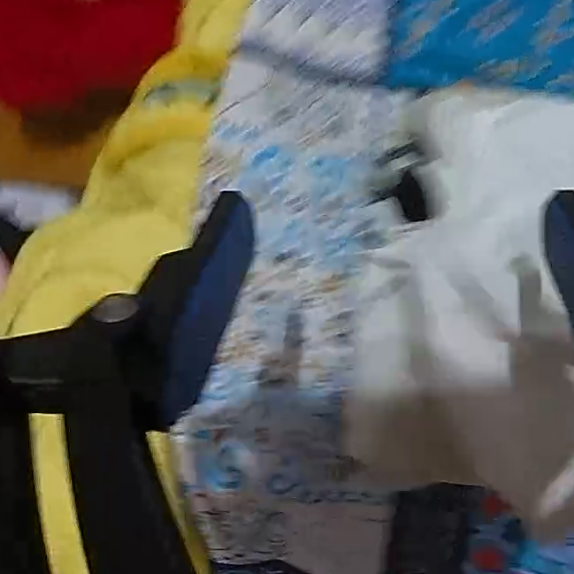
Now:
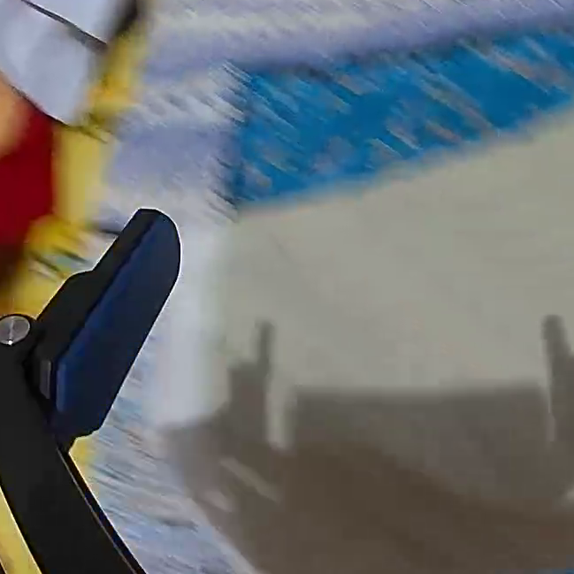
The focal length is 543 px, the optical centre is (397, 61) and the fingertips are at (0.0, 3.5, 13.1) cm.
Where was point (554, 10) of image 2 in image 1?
out of view
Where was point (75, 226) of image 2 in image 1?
[209, 54]
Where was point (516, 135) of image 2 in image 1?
out of view
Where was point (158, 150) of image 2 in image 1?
out of view
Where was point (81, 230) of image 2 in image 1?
[218, 56]
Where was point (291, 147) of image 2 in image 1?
[447, 5]
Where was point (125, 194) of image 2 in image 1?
[274, 22]
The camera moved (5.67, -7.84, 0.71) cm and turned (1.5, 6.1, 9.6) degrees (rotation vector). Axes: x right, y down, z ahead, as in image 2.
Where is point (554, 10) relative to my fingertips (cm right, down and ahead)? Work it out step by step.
In image 1: out of view, so can't triangulate
Estimated depth ≈ 33.0 cm
Right of the camera ≈ 9.9 cm
Down from the camera ≈ -3.2 cm
Offset = (right, down, depth) - fingertips = (9.9, -3.2, 33.0) - (0.0, 3.5, 13.1) = (9.9, -6.7, 19.9) cm
Between the fingers? no
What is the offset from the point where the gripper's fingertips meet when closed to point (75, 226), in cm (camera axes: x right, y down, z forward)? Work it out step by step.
In image 1: (209, 54)
Lens distortion: too large to triangulate
Estimated depth ≈ 28.5 cm
Right of the camera ≈ -20.1 cm
Down from the camera ≈ 10.4 cm
Offset = (right, down, depth) - fingertips = (-20.1, 10.4, 28.5) - (0.0, 3.5, 13.1) = (-20.1, 6.9, 15.4) cm
Between the fingers? no
